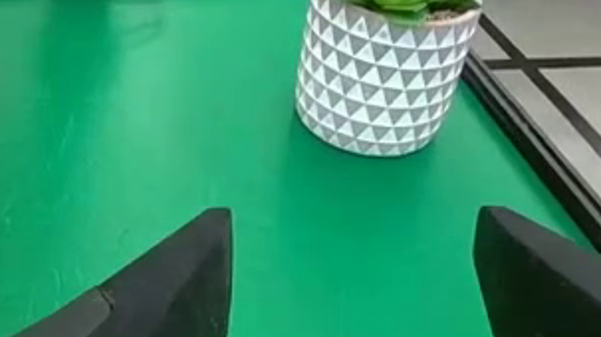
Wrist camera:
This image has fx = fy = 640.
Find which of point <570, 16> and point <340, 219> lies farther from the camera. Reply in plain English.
That's point <570, 16>.
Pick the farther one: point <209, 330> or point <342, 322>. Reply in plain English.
Point <342, 322>, it's more distant.
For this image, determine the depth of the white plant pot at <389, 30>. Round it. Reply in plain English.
0.44 m, roughly.
